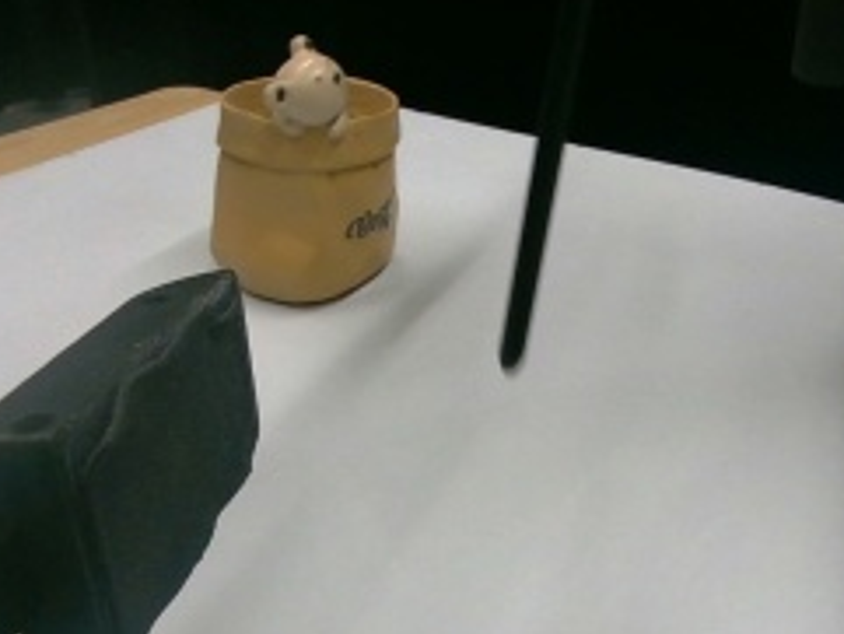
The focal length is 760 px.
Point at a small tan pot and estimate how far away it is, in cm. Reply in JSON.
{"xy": [306, 190], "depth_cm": 30.2}
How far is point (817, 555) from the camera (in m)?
0.238
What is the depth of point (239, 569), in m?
0.211
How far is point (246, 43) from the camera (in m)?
1.045
